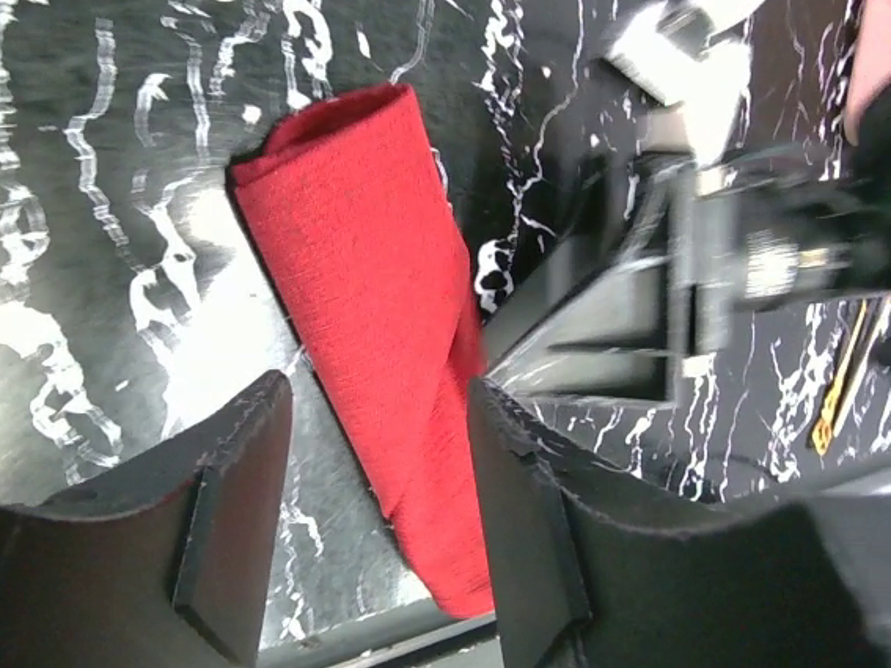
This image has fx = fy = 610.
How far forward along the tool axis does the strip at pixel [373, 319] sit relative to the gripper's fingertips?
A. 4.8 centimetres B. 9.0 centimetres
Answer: B.
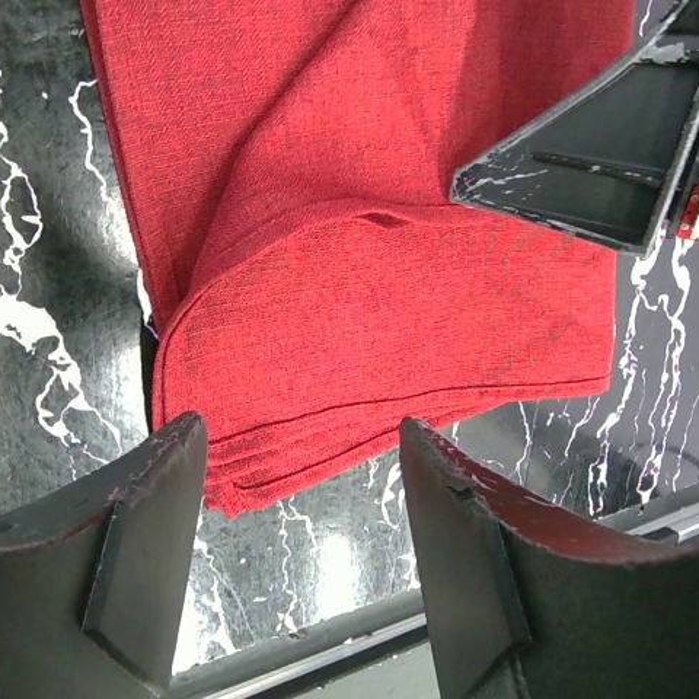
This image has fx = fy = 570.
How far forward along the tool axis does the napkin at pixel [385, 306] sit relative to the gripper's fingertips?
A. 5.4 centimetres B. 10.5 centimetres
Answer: B.
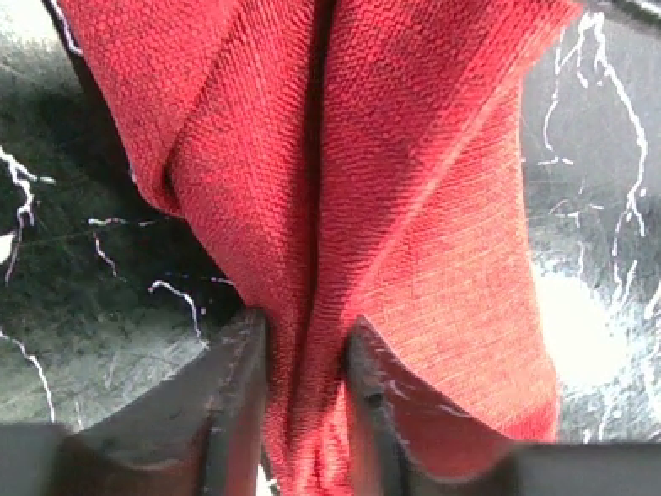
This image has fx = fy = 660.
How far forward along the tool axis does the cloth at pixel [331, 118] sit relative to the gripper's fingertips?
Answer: 0.8 centimetres
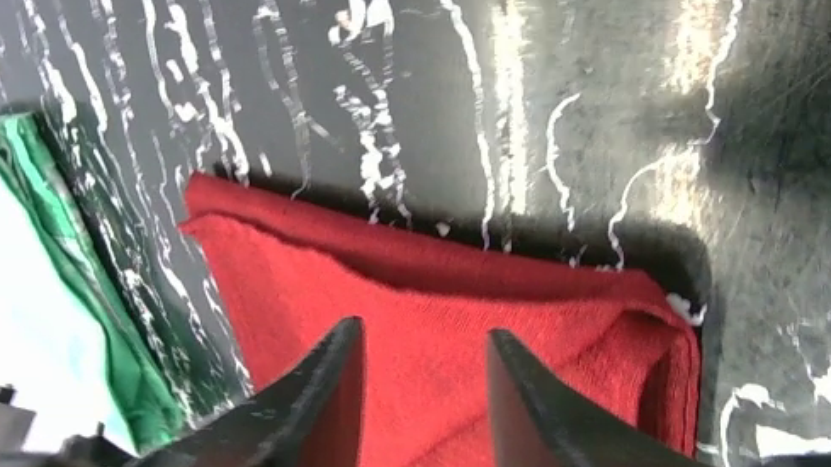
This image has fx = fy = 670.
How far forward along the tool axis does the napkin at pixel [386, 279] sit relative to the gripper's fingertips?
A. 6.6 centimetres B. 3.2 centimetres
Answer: A.
